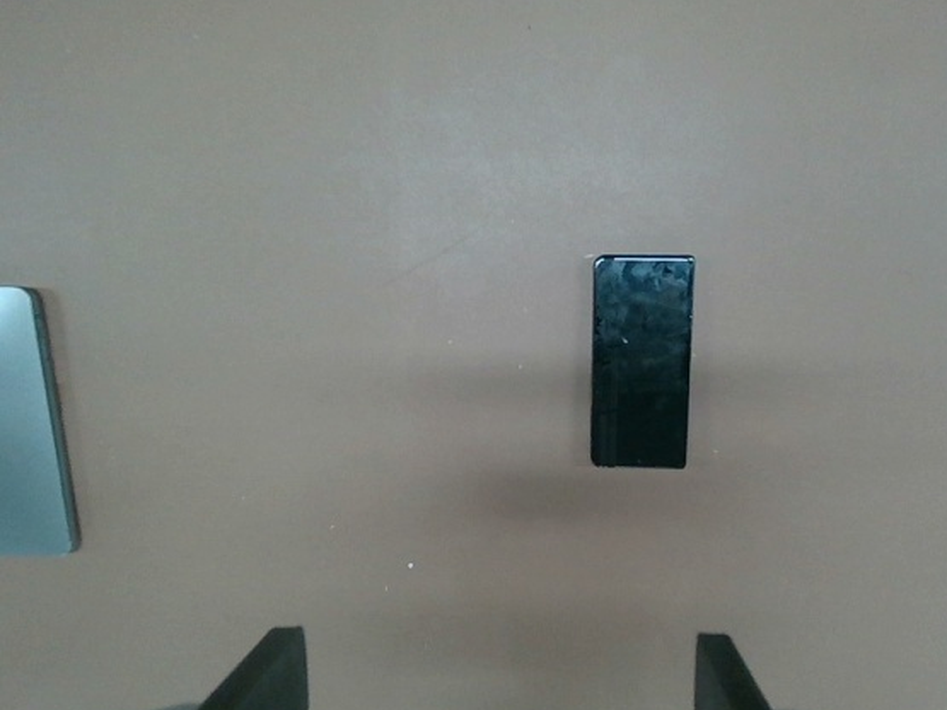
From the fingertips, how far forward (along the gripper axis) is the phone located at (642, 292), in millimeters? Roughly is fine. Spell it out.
three hundred twenty-five millimetres
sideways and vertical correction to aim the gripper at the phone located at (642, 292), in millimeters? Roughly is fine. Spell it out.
right: eighty millimetres / up: one hundred five millimetres
